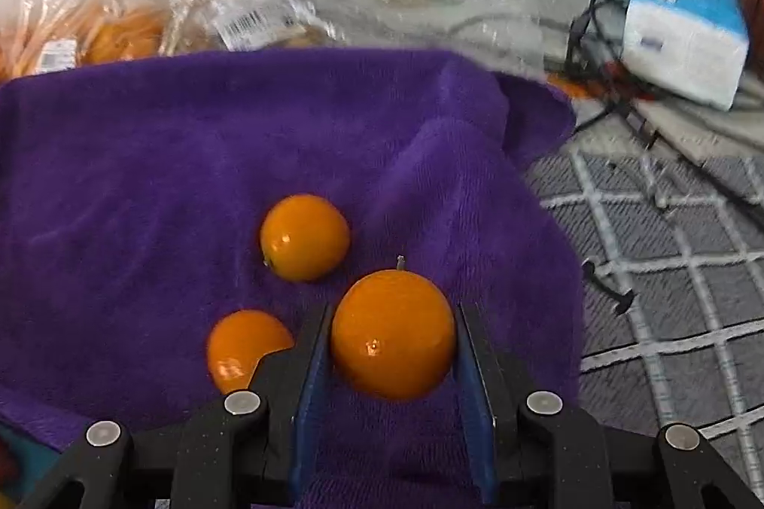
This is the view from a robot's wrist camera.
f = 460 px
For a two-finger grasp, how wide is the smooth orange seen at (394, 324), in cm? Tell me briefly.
The real-world width of the smooth orange seen at (394, 324) is close to 2.8 cm.
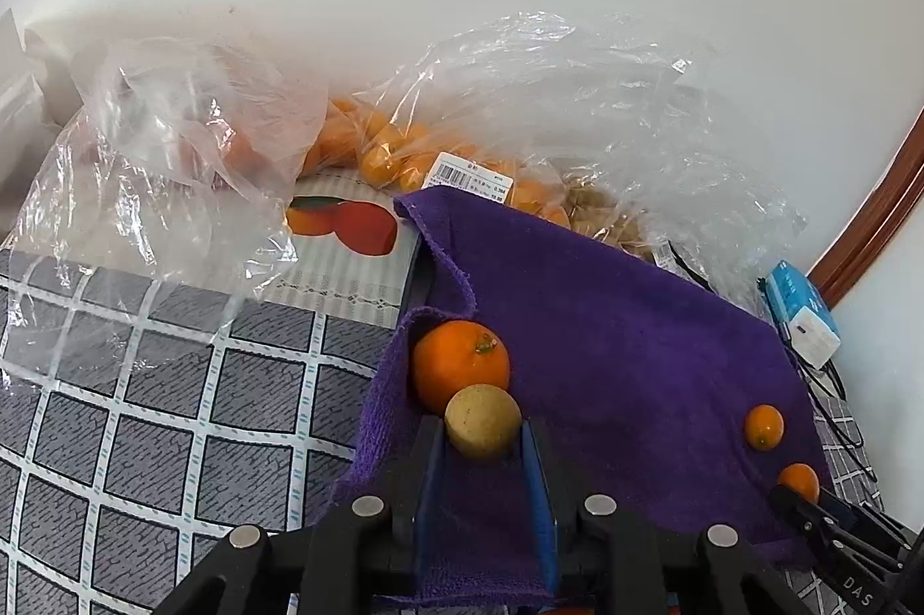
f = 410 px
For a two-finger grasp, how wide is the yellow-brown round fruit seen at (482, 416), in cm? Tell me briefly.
The real-world width of the yellow-brown round fruit seen at (482, 416) is close to 2.2 cm.
